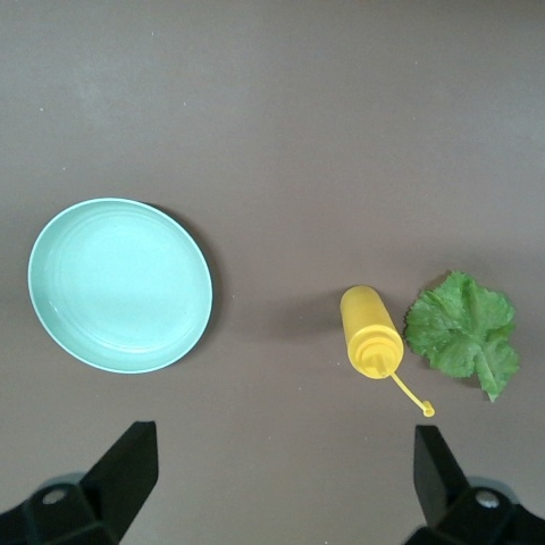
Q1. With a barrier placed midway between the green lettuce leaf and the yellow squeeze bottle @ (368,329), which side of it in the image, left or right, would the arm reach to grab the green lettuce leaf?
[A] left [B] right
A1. B

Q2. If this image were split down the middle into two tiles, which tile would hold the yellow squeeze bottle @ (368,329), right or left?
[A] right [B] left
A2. A

